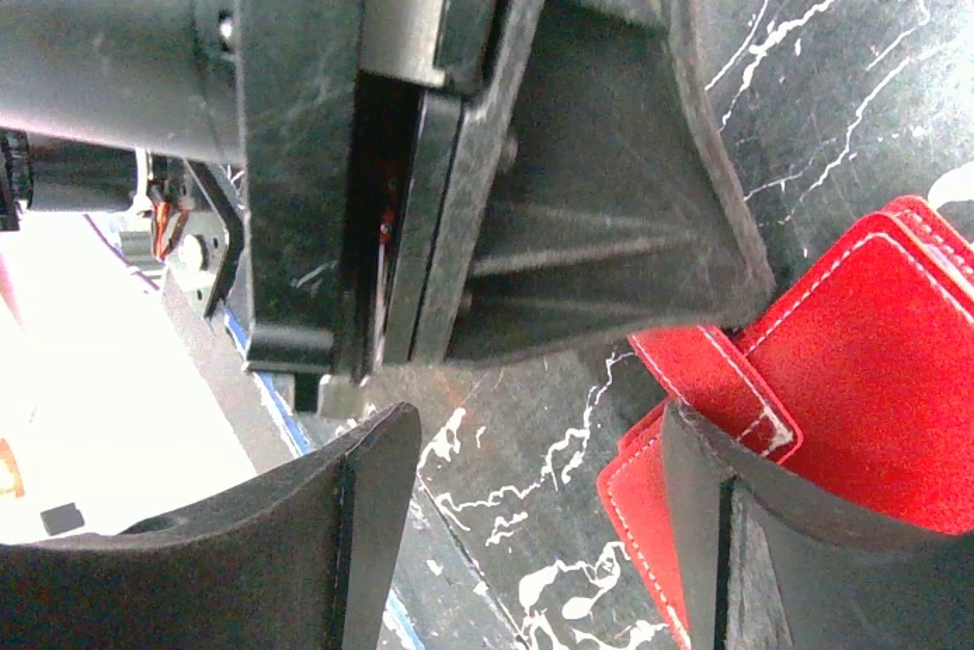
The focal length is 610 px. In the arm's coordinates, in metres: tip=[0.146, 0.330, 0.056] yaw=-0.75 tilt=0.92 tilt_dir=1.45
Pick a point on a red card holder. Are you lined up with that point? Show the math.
Red card holder: pixel (938, 403)
Going straight down, the gripper lands at: (627, 382)
Offset right in the picture ≈ 0.082 m
Offset up in the picture ≈ 0.009 m, after correcting for the viewing angle (in raw pixels, the point is below the landing spot)
Picture right, in the arm's axes = (cos(yaw), sin(yaw)) = (cos(-0.75), sin(-0.75)) = (0.732, -0.682)
Picture up, in the arm's axes = (-sin(yaw), cos(yaw)) = (0.682, 0.732)
Move = offset right × picture right + offset up × picture up = 0.082 × (0.732, -0.682) + 0.009 × (0.682, 0.732) = (0.066, -0.049) m
Goal = tip + move = (0.146, 0.330) + (0.066, -0.049) = (0.212, 0.281) m
Length of the move = √(0.066² + (-0.049)²) = 0.082 m
Lined up (within 0.02 m)? 0.082 ≥ 0.02, so no
